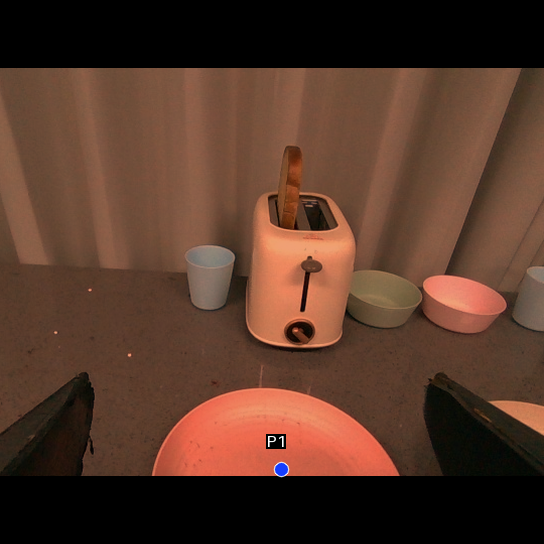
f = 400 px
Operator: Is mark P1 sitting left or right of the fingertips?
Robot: right
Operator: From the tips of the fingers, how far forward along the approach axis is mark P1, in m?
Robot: 0.184 m
